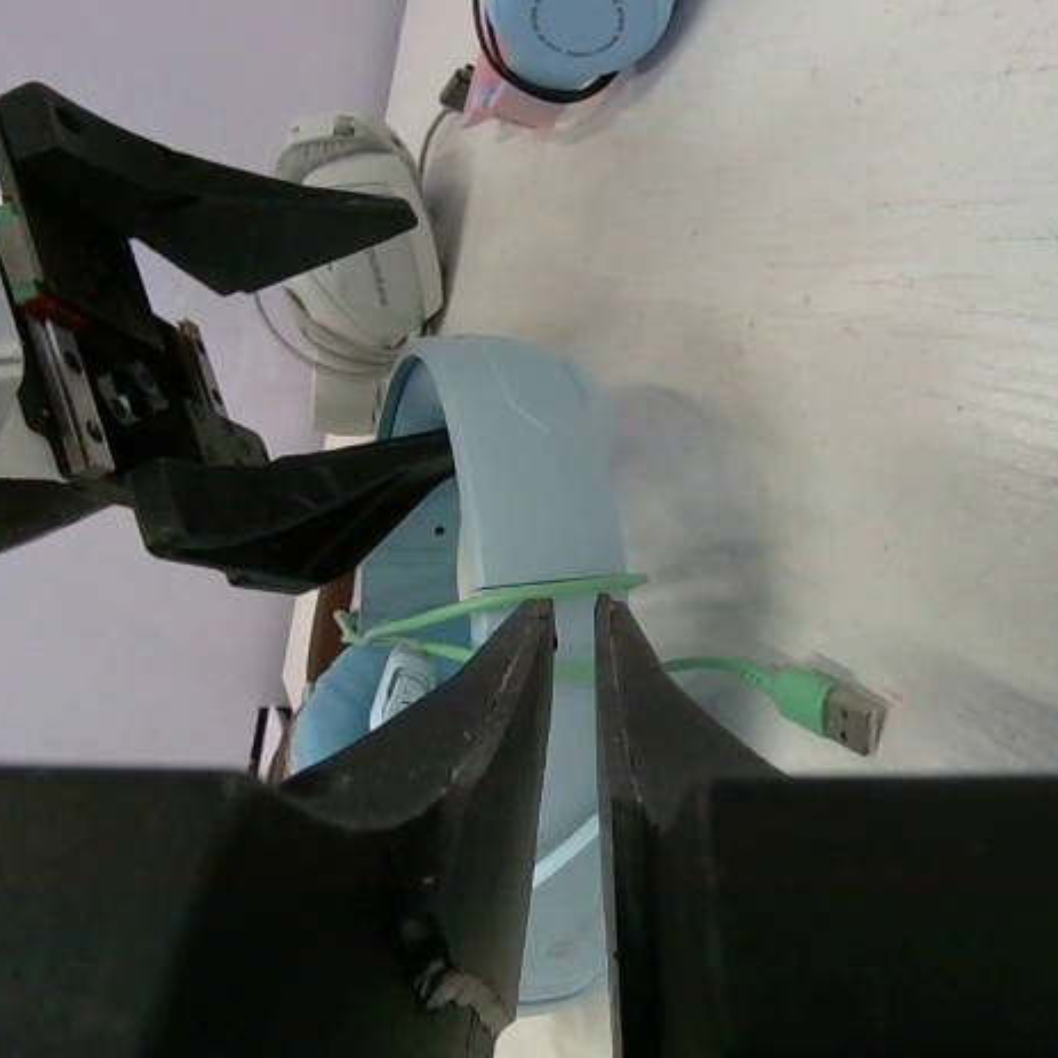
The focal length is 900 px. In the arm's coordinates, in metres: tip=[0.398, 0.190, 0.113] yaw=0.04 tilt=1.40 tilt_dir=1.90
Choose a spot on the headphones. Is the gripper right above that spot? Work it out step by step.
Headphones: at (560, 23)
Where the gripper would land: (958, 676)
Error right in the picture: about -0.088 m
Error up in the picture: about 0.244 m
Picture right, in the arm's axes = (cos(yaw), sin(yaw)) = (cos(0.04), sin(0.04)) = (0.999, 0.040)
Picture up, in the arm's axes = (-sin(yaw), cos(yaw)) = (-0.040, 0.999)
Move = error right * picture right + error up * picture up = -0.088 * (0.999, 0.040) + 0.244 * (-0.040, 0.999) = (-0.098, 0.240) m
Goal = tip + move = (0.398, 0.190) + (-0.098, 0.240) = (0.300, 0.430) m
Distance to move = sqrt((-0.098)^2 + 0.240^2) = 0.259 m
Lined up (within 0.02 m)? 0.259 >= 0.02, so no
